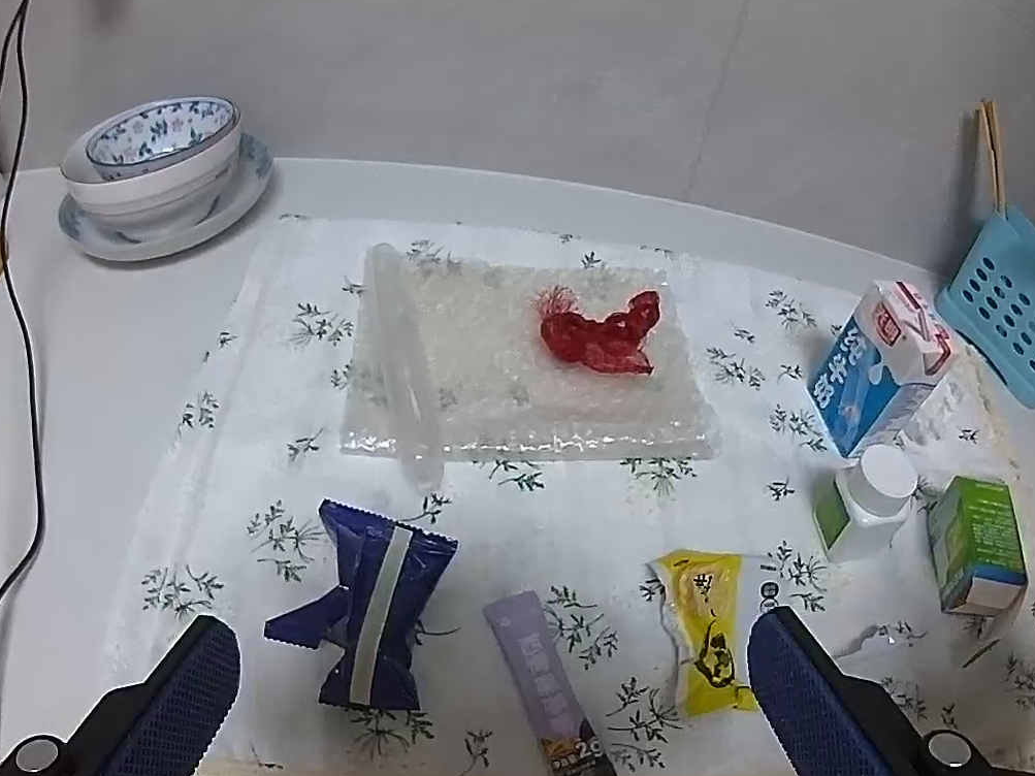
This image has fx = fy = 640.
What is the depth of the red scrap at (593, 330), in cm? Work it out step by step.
Real size ≈ 6.8 cm
Edges: (540, 328), (648, 333)
Size in the image = √((648 - 540)² + (333 - 328)²) = 108 px
Depth = focal length · real size / size in the image = 640 · 6.8 / 108 = 40.3 cm
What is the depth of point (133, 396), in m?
0.36
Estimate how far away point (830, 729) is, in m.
0.08
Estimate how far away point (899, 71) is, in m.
0.40
